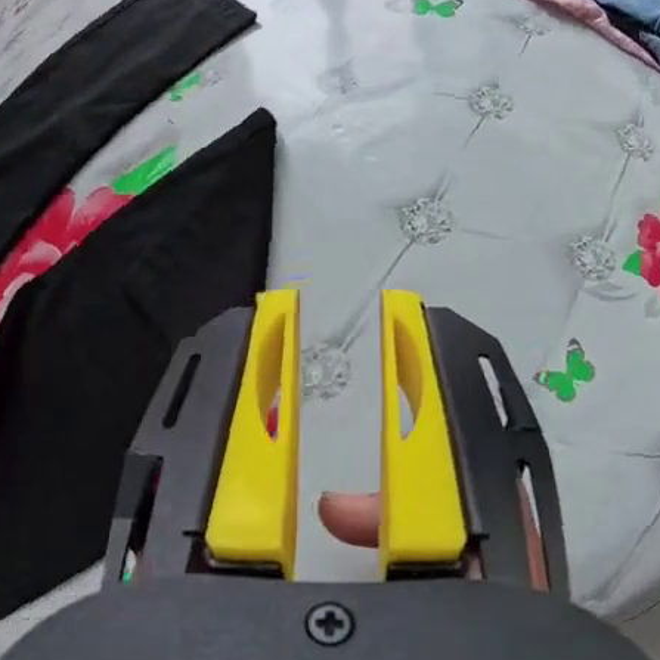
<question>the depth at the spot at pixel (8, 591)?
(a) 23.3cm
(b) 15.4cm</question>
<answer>a</answer>
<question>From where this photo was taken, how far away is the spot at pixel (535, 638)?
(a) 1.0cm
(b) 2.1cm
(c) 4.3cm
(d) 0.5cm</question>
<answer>c</answer>
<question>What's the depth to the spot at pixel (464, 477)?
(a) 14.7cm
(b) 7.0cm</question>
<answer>b</answer>
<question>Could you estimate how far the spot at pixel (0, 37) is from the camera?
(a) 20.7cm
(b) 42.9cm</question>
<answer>b</answer>
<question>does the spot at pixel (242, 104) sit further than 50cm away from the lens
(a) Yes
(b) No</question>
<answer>b</answer>
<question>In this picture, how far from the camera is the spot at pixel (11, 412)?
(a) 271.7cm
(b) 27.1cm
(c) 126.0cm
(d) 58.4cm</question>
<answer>b</answer>
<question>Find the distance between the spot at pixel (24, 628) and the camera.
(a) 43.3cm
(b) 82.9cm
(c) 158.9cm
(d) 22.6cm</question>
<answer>d</answer>
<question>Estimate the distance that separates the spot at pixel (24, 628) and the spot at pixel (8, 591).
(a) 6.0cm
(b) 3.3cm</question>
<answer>b</answer>
